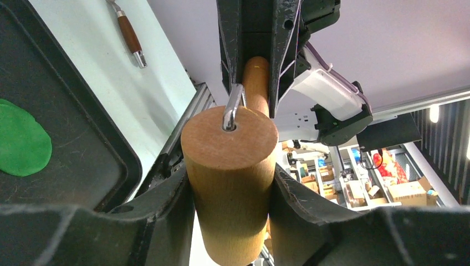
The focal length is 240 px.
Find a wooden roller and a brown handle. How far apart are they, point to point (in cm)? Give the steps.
Wooden roller: pixel (229, 156), depth ≈ 8.8 cm
Brown handle: pixel (128, 31), depth ≈ 51.3 cm
Offset across the image ≈ 32.6 cm
Depth offset = 51.3 - 8.8 = 42.5 cm
Total distance = √(offset across the image² + depth offset²) = √(32.6² + 42.5²) = 53.6 cm
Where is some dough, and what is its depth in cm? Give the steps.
Pixel: (25, 139)
Edges: (26, 111), (26, 175)
Size in pixels = 175 - 111 = 64 px
Actual size ≈ 8.3 cm
Depth = focal length · actual size / size in pixels = 240 · 8.3 / 64 = 31.1 cm
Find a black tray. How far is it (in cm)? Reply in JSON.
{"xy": [88, 177], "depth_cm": 36.9}
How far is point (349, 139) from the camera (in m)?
0.507
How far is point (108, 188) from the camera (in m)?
0.397
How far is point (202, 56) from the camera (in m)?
0.797
